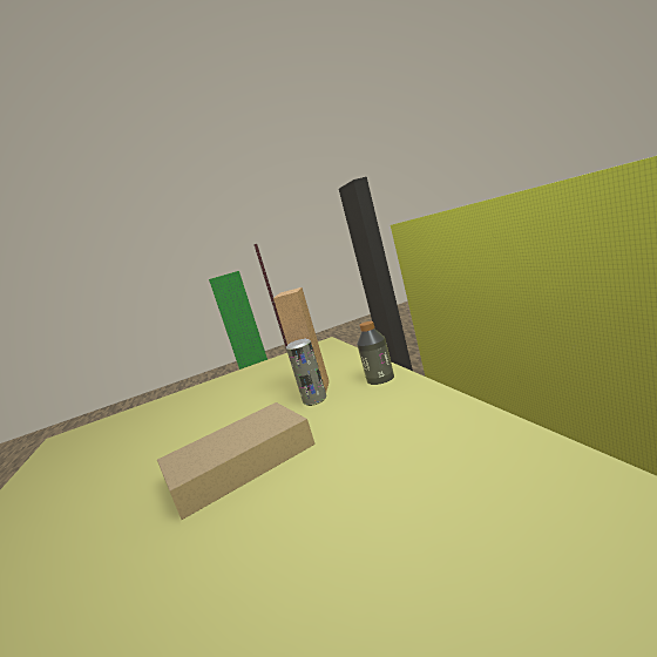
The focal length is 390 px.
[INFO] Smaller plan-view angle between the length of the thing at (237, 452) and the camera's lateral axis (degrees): 32 degrees
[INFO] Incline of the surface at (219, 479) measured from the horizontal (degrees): 90 degrees
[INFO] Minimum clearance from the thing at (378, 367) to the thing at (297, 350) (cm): 9.4 cm
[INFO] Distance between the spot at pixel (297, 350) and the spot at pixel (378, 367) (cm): 17.6 cm
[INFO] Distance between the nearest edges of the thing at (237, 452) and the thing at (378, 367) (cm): 20.5 cm
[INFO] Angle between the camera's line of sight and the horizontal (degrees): 12 degrees
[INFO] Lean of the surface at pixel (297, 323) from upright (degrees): 0 degrees
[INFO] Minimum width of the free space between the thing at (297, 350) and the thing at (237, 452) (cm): 7.3 cm
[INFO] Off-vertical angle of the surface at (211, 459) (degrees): 90 degrees
